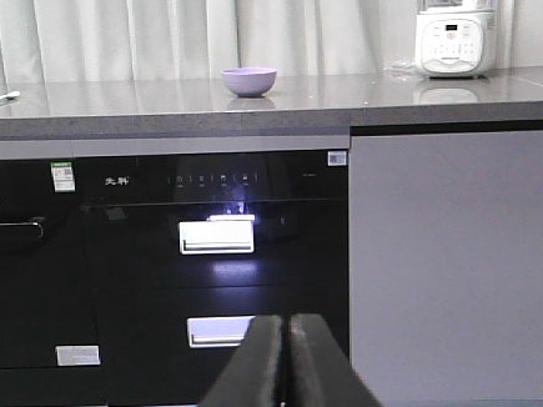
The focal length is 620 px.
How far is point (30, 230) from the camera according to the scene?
53.02 inches

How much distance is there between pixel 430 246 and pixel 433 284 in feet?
0.303

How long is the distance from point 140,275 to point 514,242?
83.0 cm

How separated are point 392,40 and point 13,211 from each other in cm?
115.1

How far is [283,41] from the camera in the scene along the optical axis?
1.836m

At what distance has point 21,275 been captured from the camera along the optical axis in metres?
1.413

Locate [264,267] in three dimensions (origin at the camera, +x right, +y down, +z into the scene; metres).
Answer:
(-0.017, 0.146, 1.390)

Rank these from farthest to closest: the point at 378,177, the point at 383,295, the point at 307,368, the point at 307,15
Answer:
the point at 307,15, the point at 383,295, the point at 378,177, the point at 307,368

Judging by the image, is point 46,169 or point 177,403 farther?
point 177,403

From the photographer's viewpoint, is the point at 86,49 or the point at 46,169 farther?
the point at 86,49

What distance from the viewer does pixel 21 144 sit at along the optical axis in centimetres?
131.7

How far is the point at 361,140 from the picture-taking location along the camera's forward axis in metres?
1.284

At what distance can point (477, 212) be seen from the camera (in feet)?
4.330

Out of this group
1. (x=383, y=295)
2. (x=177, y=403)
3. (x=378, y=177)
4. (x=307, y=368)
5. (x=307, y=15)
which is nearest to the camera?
(x=307, y=368)

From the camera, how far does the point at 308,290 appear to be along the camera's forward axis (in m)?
1.403

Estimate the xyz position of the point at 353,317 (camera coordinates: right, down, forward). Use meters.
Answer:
(0.189, 0.264, 1.419)

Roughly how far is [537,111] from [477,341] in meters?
0.540

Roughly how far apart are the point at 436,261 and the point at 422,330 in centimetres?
17.4

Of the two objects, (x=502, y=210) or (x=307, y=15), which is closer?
(x=502, y=210)

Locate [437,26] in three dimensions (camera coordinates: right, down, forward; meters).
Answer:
(0.419, -0.446, 1.563)

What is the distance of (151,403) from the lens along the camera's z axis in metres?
1.519

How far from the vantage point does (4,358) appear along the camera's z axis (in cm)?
148.4

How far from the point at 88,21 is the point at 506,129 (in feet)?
4.066
